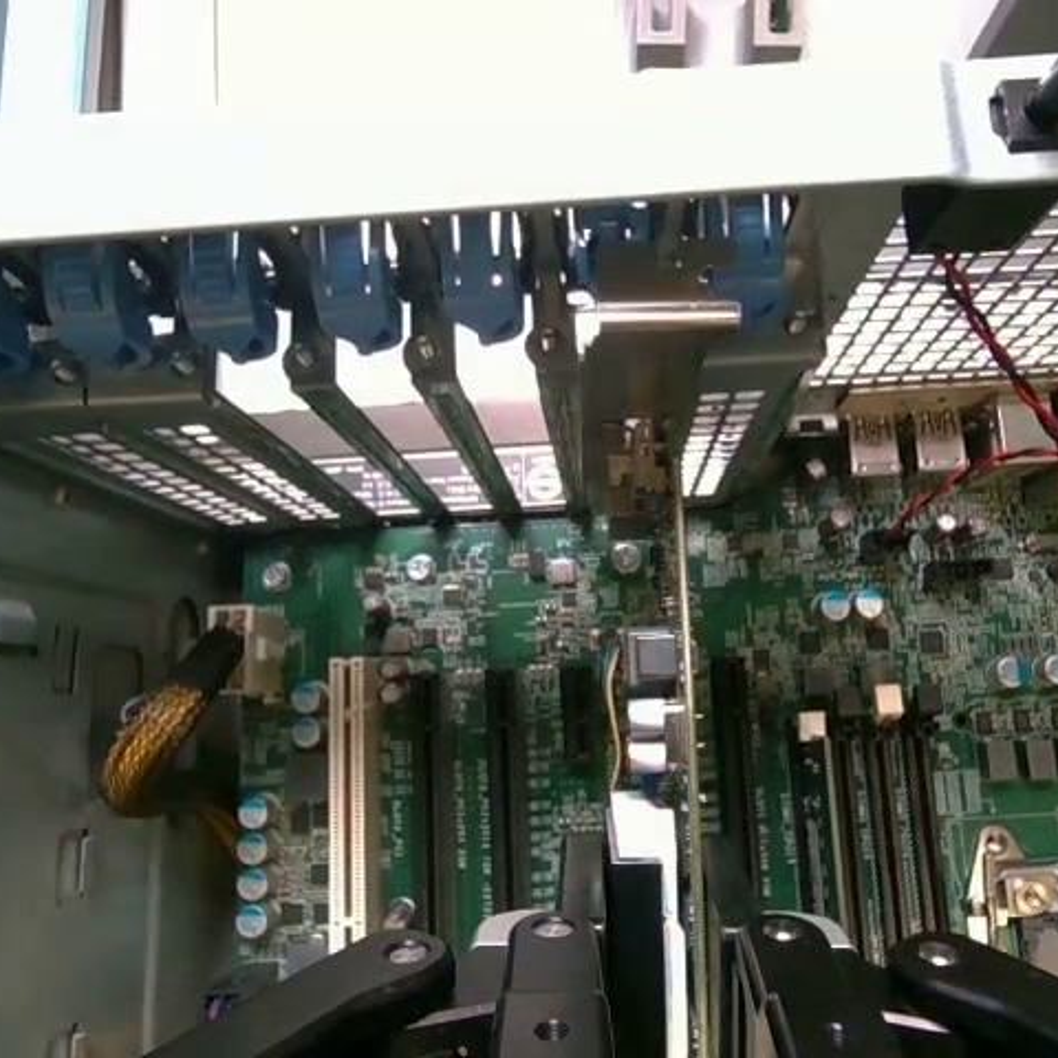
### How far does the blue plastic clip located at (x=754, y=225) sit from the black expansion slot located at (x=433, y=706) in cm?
15.7 cm

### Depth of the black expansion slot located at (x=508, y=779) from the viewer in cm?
23.5 cm

